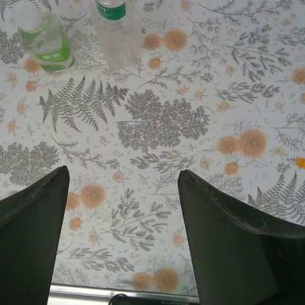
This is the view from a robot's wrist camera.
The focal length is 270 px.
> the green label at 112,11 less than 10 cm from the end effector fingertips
No.
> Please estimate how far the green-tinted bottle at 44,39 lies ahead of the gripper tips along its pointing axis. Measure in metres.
~0.250 m.
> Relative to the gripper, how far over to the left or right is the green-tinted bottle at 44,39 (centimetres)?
Left: 10.6 cm.
